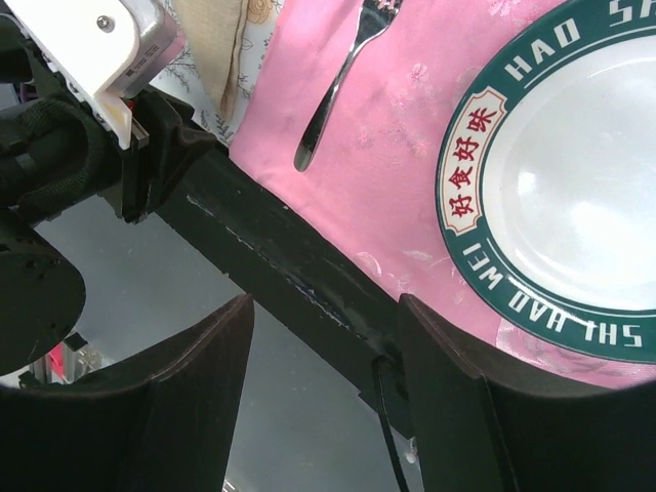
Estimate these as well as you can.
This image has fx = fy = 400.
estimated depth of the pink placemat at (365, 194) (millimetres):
297
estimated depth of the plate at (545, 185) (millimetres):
234
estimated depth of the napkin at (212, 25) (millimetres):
301
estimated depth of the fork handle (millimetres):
296
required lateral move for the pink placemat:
right
